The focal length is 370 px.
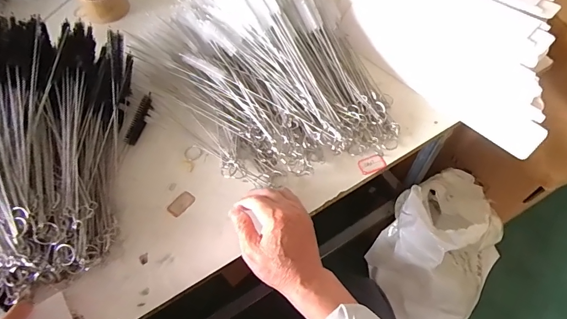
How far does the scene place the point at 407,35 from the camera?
621 mm

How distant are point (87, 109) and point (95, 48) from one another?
0.098 metres

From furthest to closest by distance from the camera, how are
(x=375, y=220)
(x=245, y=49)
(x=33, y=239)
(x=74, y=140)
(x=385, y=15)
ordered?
(x=375, y=220), (x=385, y=15), (x=245, y=49), (x=74, y=140), (x=33, y=239)

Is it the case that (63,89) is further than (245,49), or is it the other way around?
(245,49)

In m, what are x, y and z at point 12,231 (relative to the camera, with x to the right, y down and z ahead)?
(-0.306, 0.081, 0.427)

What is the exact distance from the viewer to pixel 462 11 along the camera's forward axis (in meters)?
0.598

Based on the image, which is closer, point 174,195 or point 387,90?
point 174,195

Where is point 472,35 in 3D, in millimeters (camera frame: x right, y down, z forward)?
(297, -195, 578)

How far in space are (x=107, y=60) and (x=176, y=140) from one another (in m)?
0.148

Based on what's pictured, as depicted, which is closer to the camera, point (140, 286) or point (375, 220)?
point (140, 286)

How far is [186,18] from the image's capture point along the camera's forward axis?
0.609 m

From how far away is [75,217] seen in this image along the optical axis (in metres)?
0.453

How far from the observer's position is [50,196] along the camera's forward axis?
1.508 feet

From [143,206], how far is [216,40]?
0.274 m

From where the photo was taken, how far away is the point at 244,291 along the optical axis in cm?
95.2

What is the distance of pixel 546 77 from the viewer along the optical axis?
2.034 ft

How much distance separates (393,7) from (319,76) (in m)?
0.209

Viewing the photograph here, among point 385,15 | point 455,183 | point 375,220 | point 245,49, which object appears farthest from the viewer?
point 375,220

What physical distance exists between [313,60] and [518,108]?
11.86 inches

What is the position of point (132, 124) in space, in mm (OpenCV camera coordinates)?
(-225, -52, 560)

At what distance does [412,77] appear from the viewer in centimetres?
60.3

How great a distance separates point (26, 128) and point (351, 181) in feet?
1.404

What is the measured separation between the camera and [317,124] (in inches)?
21.36
